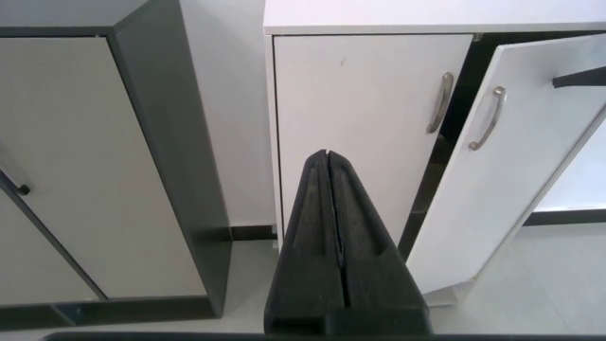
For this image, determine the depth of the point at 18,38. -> Maybe 370 mm.
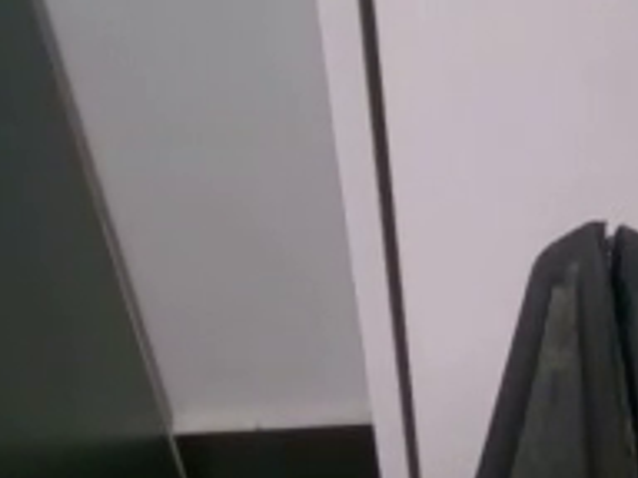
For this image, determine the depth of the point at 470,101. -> Maybe 287 mm.
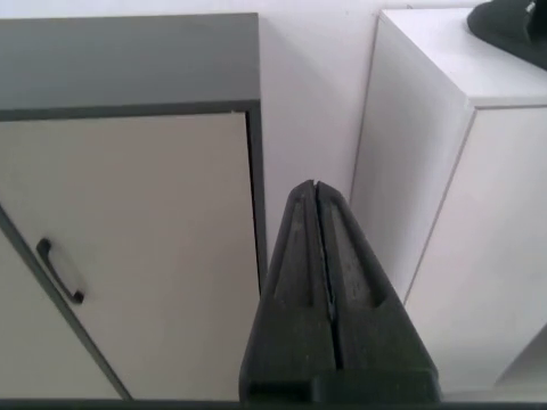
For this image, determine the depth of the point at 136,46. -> Maybe 398 mm.
